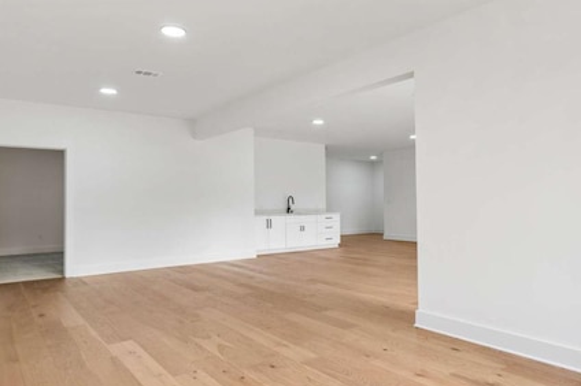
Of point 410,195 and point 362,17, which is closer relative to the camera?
point 362,17

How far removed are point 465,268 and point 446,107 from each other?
1246 mm

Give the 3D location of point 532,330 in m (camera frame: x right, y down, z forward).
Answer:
(1.60, 0.91, 2.54)

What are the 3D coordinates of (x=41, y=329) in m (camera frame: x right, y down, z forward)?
(-2.07, 1.15, 3.51)

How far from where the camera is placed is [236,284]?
17.5 feet

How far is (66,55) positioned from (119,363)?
117 inches

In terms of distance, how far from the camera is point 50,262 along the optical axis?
7951 millimetres

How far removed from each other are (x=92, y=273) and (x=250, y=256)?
269 centimetres

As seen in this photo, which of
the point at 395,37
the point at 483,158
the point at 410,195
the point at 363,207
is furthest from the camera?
the point at 363,207

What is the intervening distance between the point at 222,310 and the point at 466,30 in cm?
320

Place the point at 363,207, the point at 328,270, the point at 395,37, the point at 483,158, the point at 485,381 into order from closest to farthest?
the point at 485,381 < the point at 483,158 < the point at 395,37 < the point at 328,270 < the point at 363,207

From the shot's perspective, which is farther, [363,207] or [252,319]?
[363,207]

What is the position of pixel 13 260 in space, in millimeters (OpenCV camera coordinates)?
(-5346, 1346, 8269)

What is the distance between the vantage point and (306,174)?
9774mm

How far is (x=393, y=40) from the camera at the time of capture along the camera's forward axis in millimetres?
3537

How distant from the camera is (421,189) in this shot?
3.33 metres

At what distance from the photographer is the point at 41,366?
2670 millimetres

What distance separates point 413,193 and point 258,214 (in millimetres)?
4411

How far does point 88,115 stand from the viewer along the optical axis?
6408 mm

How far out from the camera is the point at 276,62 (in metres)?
4.18

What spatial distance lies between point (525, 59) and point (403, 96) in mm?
2899

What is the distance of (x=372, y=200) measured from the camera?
13.8 metres

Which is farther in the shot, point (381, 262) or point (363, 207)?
point (363, 207)
